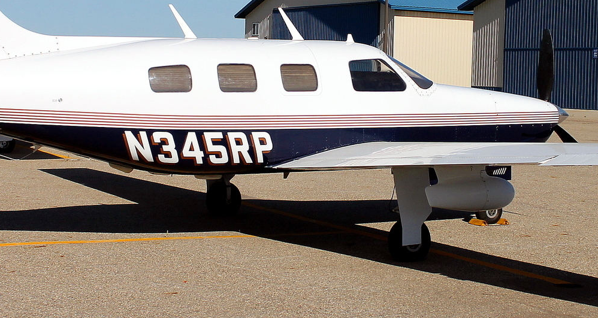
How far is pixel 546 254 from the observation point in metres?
9.46

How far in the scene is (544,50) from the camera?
43.9ft

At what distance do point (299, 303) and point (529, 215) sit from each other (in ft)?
18.6

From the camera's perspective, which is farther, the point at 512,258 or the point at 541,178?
the point at 541,178

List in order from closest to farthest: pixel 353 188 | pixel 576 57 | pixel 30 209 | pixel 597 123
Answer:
1. pixel 30 209
2. pixel 353 188
3. pixel 597 123
4. pixel 576 57

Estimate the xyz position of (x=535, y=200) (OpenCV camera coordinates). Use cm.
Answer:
(361, 64, 1339)

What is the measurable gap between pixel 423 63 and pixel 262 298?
45049 millimetres

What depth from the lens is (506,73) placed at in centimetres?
4585

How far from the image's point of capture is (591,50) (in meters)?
41.6

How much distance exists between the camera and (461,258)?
9362 millimetres

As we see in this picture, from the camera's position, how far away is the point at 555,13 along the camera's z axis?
142 ft

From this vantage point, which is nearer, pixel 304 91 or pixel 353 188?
pixel 304 91

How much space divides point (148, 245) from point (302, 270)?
1.99 metres

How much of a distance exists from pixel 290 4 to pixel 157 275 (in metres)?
51.5

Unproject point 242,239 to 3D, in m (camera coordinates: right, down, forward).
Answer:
(-0.64, 0.91, 10.15)

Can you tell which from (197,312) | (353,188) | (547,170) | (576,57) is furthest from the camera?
(576,57)

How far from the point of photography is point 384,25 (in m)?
50.4

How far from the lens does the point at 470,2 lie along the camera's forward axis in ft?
156

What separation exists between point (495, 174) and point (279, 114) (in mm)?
2707

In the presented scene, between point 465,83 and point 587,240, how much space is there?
4425cm

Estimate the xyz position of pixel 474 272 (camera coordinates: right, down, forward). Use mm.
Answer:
(1725, 1107, 8684)

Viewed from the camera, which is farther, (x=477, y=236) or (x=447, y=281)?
(x=477, y=236)

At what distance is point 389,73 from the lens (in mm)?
10418
